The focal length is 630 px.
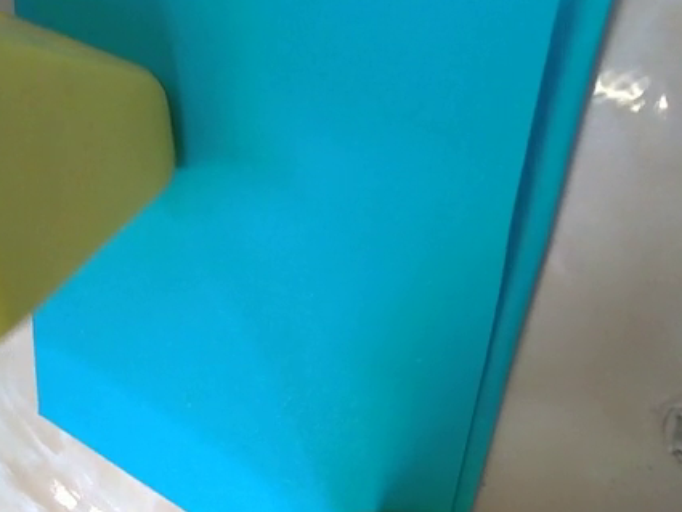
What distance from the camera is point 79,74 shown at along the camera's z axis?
0.244ft

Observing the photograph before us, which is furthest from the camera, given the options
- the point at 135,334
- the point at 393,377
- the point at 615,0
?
the point at 135,334

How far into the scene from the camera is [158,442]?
0.373ft

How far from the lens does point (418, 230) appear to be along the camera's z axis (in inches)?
2.97

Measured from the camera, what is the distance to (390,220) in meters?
0.077

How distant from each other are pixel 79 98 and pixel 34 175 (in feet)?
0.035

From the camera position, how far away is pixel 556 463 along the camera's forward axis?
0.235ft

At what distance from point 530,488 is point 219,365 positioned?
2.01 inches

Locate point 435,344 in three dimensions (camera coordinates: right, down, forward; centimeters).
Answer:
(1.2, 1.1, 7.7)

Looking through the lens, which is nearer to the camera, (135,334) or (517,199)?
(517,199)

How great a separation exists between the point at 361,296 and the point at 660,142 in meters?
0.039

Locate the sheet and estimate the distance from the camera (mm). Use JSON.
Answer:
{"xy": [320, 236], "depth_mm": 84}

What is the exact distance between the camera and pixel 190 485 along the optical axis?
0.111 metres

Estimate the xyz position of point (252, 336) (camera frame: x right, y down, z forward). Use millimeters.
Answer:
(-13, 12, 94)

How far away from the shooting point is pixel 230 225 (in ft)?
0.301

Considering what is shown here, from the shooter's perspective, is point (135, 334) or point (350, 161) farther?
point (135, 334)

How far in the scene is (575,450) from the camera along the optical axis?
0.070m
